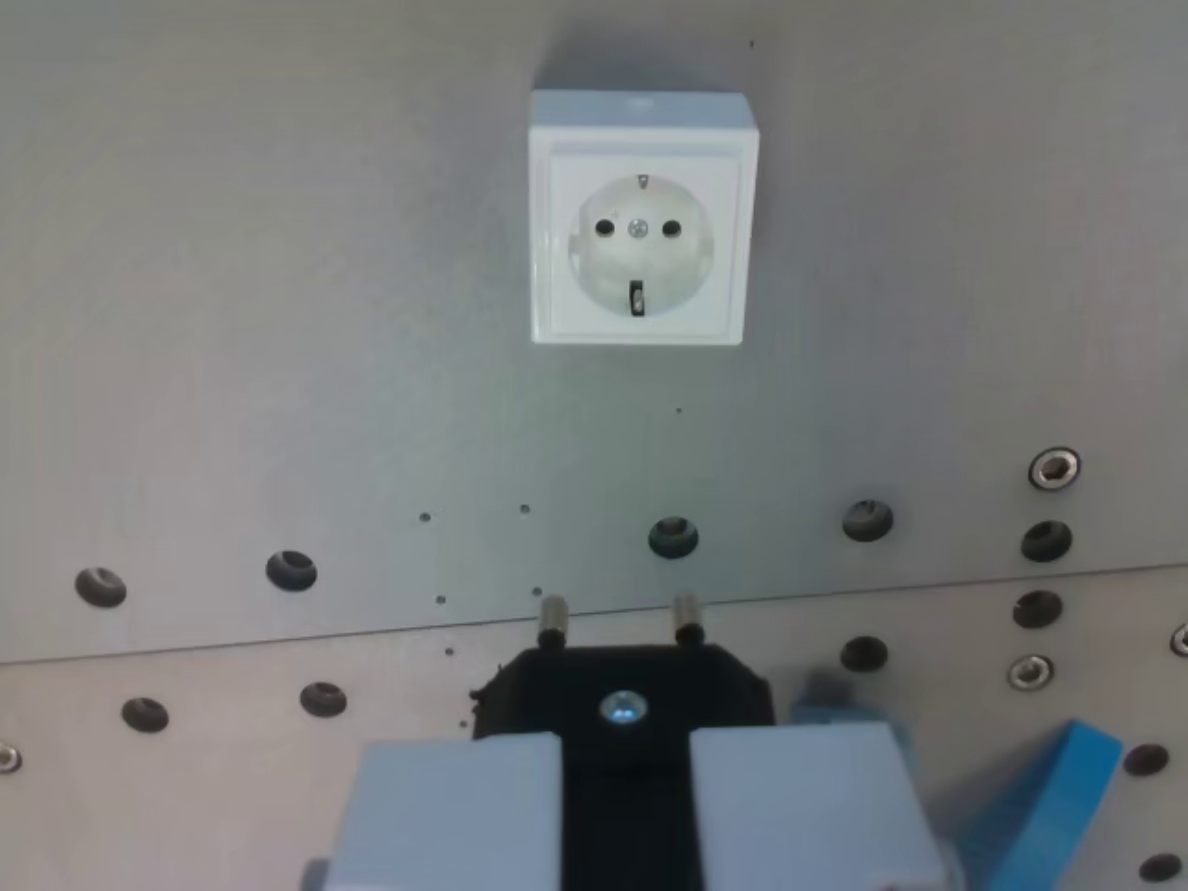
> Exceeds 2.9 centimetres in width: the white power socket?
Yes
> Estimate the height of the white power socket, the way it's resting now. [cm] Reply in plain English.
Its top is 5.2 centimetres up.
